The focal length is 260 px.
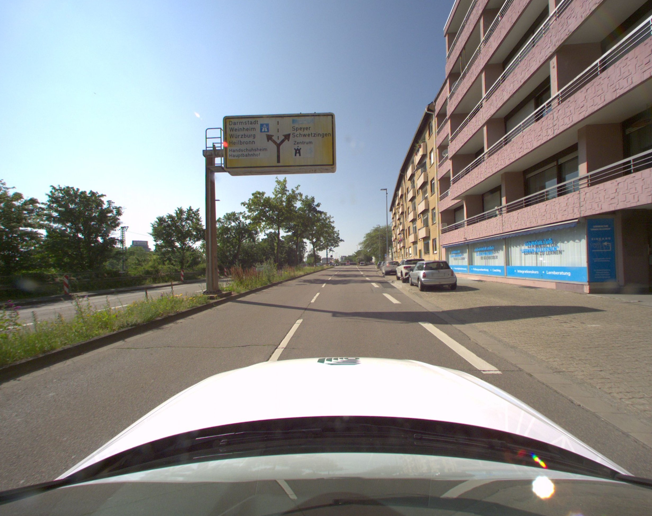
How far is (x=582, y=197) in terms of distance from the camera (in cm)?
832

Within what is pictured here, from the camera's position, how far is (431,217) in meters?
24.6

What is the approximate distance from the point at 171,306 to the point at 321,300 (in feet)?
16.7

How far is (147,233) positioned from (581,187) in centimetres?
3470

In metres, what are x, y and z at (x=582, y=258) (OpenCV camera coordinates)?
(9.06, 0.03, 8.72)

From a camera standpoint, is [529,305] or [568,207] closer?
[529,305]

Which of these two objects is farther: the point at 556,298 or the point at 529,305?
the point at 556,298

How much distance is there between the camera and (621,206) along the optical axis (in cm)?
710

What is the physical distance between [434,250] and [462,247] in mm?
6177

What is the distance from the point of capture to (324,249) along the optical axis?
6661cm

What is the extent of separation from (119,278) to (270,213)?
43.8 ft

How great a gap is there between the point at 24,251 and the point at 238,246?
29209 millimetres

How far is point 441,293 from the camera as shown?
1084 cm

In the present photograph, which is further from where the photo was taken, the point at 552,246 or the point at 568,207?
the point at 552,246

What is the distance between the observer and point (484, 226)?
47.7 ft

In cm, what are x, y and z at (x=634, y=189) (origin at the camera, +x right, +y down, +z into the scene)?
(850, -185, 676)

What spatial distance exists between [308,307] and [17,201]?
21510mm

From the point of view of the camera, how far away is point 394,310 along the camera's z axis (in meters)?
7.82

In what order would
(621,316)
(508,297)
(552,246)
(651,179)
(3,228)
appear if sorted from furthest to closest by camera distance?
(3,228), (552,246), (508,297), (651,179), (621,316)

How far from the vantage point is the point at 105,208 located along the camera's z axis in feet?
79.6

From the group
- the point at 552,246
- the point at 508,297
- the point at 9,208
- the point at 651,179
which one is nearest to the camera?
the point at 651,179

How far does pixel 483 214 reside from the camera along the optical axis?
16.8 meters

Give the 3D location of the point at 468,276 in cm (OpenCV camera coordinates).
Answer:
(970, 124, 1704)
